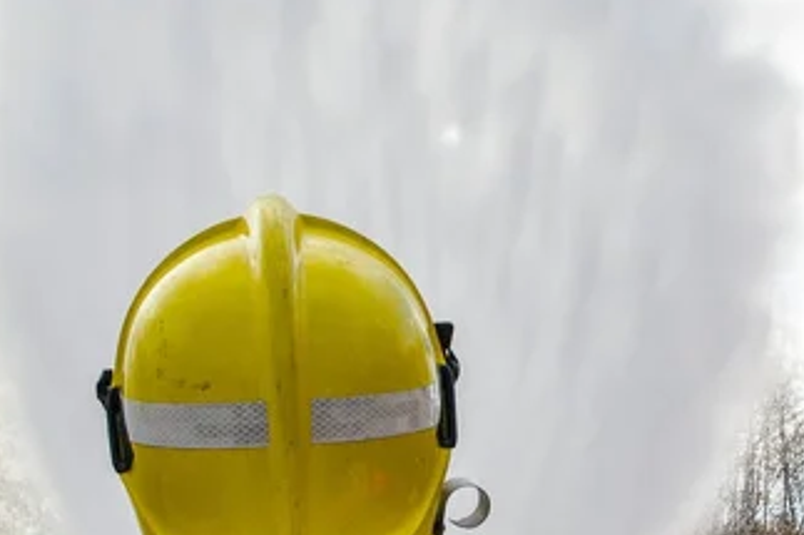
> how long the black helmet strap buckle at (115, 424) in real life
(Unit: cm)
7.2 cm
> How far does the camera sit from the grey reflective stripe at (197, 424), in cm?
152.7 cm
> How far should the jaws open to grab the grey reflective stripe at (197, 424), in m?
0.032 m
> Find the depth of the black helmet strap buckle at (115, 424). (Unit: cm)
160.7 cm
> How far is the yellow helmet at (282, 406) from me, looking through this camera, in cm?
150.7 cm
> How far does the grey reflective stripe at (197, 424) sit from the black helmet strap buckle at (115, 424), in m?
0.104 m
